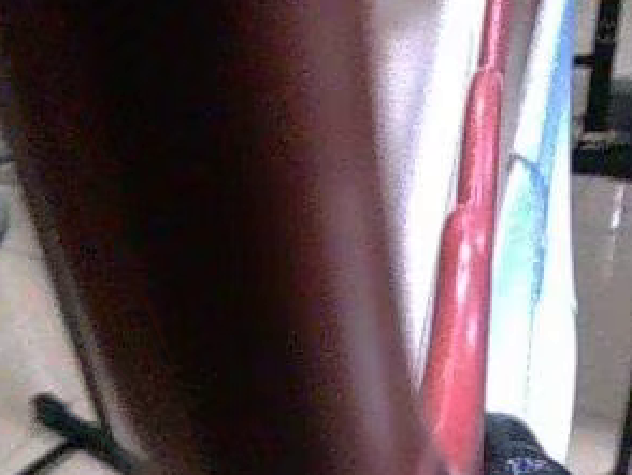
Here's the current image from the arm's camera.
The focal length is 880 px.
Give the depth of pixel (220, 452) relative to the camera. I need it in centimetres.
6.7 centimetres
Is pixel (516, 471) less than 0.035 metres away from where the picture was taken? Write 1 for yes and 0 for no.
0
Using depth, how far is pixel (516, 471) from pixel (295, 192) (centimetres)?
3.4 centimetres
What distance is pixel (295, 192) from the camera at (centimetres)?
6.2 centimetres
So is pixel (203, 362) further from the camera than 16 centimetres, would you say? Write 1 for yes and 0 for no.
0
